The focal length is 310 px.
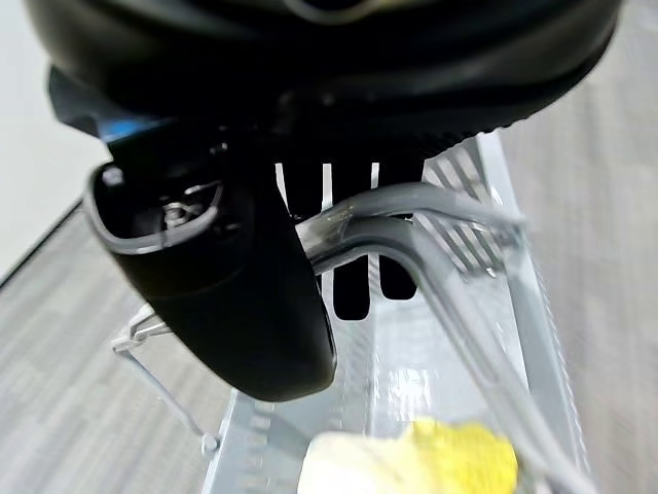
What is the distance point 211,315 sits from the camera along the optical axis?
2.65 inches

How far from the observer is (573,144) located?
0.81 m

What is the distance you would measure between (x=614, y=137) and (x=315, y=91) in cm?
105.4

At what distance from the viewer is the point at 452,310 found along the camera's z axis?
0.11 m

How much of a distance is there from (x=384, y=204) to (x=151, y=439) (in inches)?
42.35

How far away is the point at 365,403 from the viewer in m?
0.35

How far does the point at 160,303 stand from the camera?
0.208 ft

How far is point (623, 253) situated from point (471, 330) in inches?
27.86

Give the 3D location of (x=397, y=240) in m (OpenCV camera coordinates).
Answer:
(0.022, -0.005, 0.097)

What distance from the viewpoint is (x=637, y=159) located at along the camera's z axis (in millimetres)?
705

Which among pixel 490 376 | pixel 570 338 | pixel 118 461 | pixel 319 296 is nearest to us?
pixel 319 296

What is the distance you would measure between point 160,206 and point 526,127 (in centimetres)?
114.6

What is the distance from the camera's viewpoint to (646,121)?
2.463ft

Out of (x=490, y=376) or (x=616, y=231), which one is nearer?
(x=490, y=376)

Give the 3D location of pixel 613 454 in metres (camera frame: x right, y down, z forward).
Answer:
(0.419, 0.289, 0.445)

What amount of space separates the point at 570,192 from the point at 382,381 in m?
0.70

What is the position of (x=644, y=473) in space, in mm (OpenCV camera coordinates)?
(443, 303, 417)

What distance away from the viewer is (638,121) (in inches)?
29.99

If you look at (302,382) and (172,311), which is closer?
(172,311)

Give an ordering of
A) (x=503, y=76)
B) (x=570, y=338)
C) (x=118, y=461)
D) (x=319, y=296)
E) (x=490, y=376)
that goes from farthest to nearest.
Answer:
(x=118, y=461) → (x=570, y=338) → (x=490, y=376) → (x=319, y=296) → (x=503, y=76)

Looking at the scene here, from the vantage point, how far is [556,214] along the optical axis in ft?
2.36

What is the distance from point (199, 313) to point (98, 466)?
4.019 feet

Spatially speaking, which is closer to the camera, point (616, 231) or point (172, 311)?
point (172, 311)
